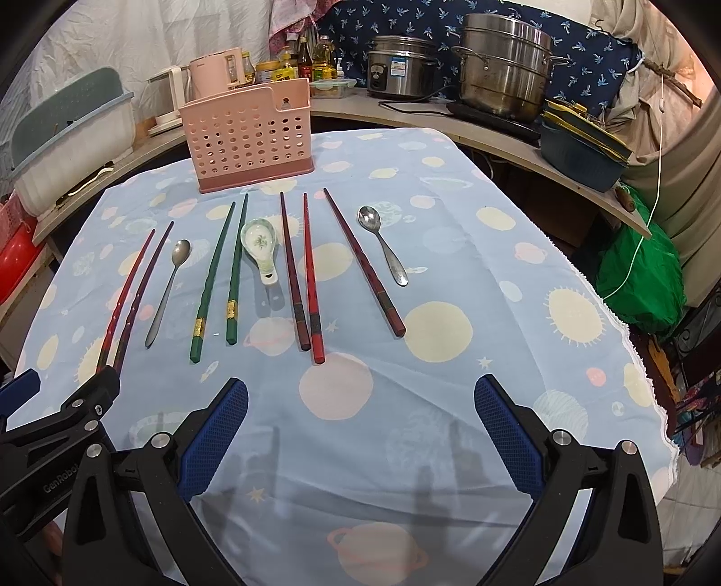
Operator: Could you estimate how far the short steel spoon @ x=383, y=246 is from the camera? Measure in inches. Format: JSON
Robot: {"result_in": 10.4}
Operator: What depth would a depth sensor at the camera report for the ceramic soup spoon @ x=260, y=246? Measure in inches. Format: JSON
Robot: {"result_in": 10.5}
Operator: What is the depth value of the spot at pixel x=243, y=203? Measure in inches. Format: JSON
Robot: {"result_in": 13.0}
